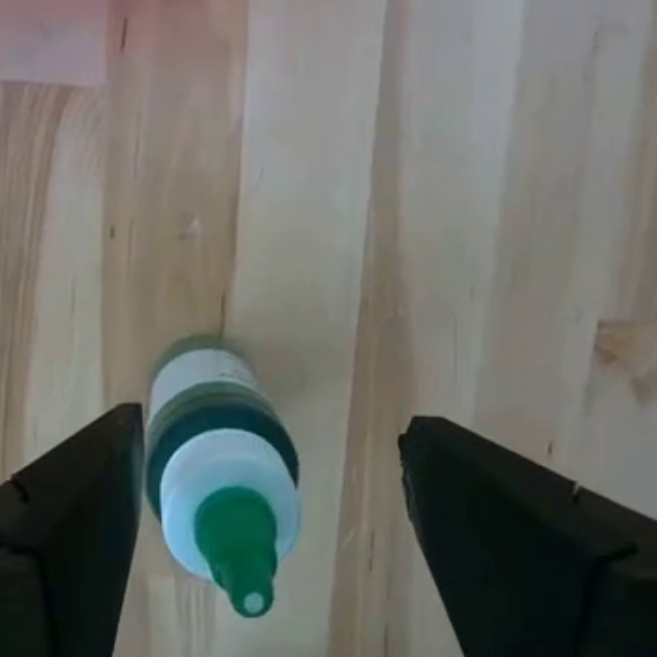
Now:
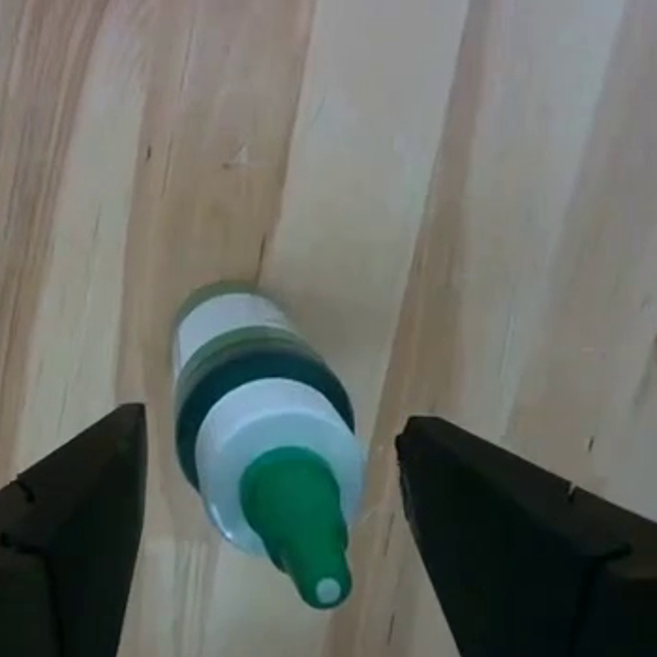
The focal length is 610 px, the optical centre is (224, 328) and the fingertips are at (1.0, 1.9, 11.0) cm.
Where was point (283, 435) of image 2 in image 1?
[231, 477]
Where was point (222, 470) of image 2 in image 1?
[180, 504]
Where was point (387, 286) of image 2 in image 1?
[340, 324]
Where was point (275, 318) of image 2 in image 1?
[232, 370]
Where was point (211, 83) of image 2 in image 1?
[160, 168]
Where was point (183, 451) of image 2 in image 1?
[151, 488]
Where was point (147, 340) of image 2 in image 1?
[130, 395]
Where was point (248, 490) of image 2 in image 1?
[200, 521]
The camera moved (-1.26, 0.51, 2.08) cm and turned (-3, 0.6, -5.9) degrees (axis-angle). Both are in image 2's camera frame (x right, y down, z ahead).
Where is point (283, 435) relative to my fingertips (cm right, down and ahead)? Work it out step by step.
In image 1: (231, 477)
Lens distortion: small
Without the rotation = (231, 477) rotated by (3, -0.6, 5.9) degrees = (211, 443)
Disparity in x = 211 - 283 = -72 px
Pixels from centre = 211 - 224 = -13 px
Depth = (focal length · move right - pixels from centre · move ahead) / disparity = (610 · (-1.26) - (-13) · 2.08) / (-72) = (-768.6 - (-27.04)) / (-72) = -741.56 / (-72) = 10.3 cm
Right of the camera = (x - centre x) · depth / focal length = (283 - 224) · 10.3 / 610 = 1.0 cm
Down from the camera = (y - centre y) · depth / focal length = (435 - 328) · 10.3 / 610 = 1.8 cm
From the fingertips = (right, down, depth) - fingertips = (1.0, 1.8, 10.3) - (1.0, 1.9, 11.0) = (0.0, -0.1, -0.7) cm
Is that point where the fingertips would close? yes
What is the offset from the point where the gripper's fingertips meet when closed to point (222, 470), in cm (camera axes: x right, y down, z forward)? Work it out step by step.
In image 1: (180, 504)
Lens distortion: small
Without the rotation = (180, 504) rotated by (3, -0.6, 5.9) degrees = (158, 464)
Disparity in x = 158 - 222 = -64 px
Pixels from centre = 158 - 224 = -66 px
Depth = (focal length · move right - pixels from centre · move ahead) / disparity = (610 · (-1.26) - (-66) · 2.08) / (-64) = (-768.6 - (-137.28)) / (-64) = -631.32 / (-64) = 9.9 cm
Right of the camera = (x - centre x) · depth / focal length = (222 - 224) · 9.9 / 610 = 0.0 cm
Down from the camera = (y - centre y) · depth / focal length = (470 - 328) · 9.9 / 610 = 2.3 cm
From the fingertips = (right, down, depth) - fingertips = (0.0, 2.3, 9.9) - (1.0, 1.9, 11.0) = (-1.0, 0.4, -1.1) cm
Is that point where the fingertips would close? yes
